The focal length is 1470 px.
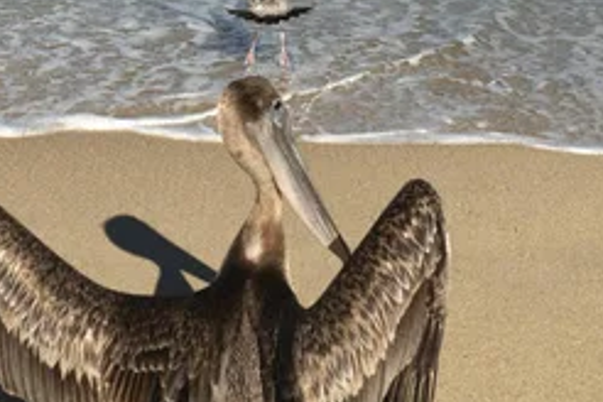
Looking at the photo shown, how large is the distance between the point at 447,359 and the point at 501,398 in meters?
0.28

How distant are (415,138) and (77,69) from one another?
1974 mm

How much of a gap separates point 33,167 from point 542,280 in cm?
239

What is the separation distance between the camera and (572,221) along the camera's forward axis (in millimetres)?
6325

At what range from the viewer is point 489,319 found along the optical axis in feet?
17.9

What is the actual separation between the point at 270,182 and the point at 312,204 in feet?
0.74

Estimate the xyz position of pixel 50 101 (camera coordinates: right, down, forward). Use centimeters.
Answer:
(-129, -51, 751)

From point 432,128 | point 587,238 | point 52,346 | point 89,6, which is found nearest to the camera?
point 52,346

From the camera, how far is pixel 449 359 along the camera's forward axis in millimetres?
5164

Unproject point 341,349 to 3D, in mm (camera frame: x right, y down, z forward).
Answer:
(112, 413, 4131)

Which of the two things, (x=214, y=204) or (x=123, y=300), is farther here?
(x=214, y=204)

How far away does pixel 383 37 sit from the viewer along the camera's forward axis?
8.74 m

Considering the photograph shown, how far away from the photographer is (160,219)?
6223mm

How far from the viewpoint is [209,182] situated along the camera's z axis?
6.61 meters

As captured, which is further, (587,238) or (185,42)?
(185,42)

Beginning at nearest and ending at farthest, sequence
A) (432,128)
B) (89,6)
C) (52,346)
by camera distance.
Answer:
(52,346) → (432,128) → (89,6)

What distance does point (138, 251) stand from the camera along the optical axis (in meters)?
5.96

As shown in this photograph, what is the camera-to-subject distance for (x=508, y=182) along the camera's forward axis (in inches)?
265

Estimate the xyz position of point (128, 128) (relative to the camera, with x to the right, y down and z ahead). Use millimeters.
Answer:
(-845, -354, 7168)

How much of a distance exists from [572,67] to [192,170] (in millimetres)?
2703

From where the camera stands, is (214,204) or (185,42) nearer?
(214,204)

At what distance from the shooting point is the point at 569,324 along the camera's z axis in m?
5.43

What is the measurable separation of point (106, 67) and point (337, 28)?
1.63m
